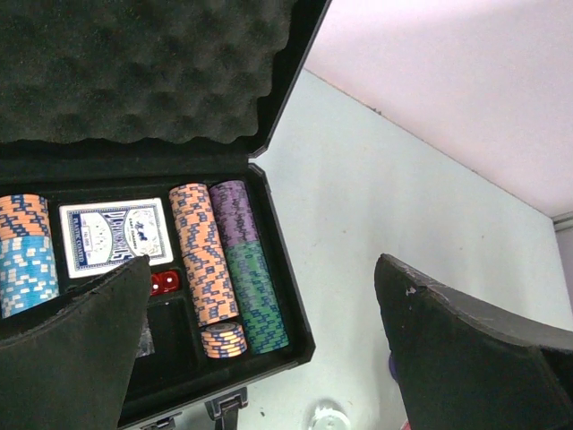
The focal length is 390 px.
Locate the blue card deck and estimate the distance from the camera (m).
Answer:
[115,235], 0.341 m

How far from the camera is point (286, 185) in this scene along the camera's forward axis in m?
0.505

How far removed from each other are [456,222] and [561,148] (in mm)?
235

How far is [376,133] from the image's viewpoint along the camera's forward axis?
0.648 meters

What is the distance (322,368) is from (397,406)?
119 mm

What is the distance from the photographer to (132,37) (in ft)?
0.907

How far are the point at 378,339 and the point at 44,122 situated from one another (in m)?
0.439

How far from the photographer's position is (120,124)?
1.071 ft

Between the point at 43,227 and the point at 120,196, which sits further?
the point at 120,196

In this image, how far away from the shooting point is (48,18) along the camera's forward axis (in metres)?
0.240

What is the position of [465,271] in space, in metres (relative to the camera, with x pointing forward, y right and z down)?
(0.649, 0.293, 0.094)

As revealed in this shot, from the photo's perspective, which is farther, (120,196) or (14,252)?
(120,196)

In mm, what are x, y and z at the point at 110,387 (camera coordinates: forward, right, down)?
(107, -51, 49)

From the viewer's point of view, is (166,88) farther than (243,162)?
No

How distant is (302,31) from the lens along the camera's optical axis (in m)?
0.339

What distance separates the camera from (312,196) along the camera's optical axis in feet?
1.717

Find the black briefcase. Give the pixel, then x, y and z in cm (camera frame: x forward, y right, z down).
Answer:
[277,116], at (39.3, -1.0, -10.0)

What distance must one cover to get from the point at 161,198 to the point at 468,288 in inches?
20.16

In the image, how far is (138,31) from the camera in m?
0.275
